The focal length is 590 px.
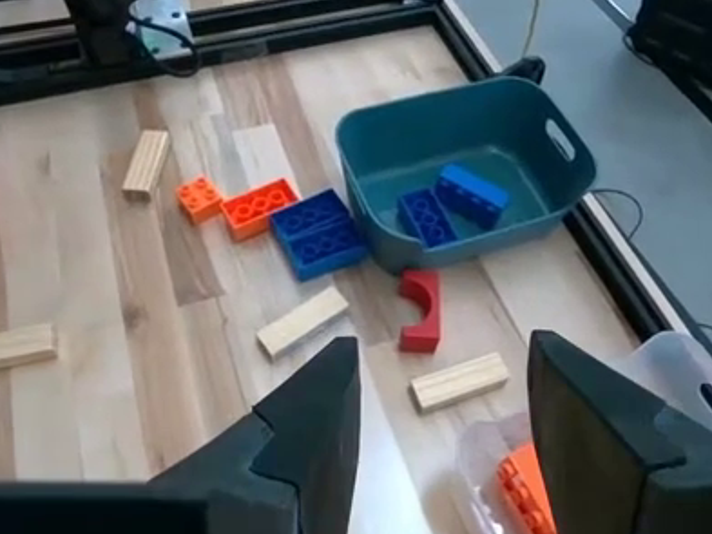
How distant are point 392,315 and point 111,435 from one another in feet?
0.780

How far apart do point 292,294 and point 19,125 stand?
35.1 centimetres

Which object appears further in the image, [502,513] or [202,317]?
[202,317]

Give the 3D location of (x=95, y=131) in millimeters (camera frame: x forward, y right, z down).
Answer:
(605, -268, -140)

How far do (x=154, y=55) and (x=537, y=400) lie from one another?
0.652m

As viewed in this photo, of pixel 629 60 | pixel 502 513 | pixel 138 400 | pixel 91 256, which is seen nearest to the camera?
pixel 502 513

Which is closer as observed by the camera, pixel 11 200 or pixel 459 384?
pixel 459 384

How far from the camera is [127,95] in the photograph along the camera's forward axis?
0.634 meters

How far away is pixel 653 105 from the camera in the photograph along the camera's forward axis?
1975 mm

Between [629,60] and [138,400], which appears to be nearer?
[138,400]

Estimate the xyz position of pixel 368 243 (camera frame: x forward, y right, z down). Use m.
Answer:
(0.514, 0.012, -0.021)

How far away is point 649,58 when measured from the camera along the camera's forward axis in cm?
212.6

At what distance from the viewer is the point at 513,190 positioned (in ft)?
1.891

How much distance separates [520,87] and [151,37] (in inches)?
16.00

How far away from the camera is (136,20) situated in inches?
25.39

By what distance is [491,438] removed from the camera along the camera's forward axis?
1.393 feet

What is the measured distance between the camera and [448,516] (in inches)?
16.39

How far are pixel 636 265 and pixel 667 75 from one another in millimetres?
1896

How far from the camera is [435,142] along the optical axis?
1.905 feet

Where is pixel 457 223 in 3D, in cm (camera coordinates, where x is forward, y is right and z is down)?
(54.9, 9.6, -4.1)

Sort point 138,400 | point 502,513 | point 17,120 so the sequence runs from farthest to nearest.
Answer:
1. point 17,120
2. point 138,400
3. point 502,513

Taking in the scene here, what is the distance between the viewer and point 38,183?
0.565 metres

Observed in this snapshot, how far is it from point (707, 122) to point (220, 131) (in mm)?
1922
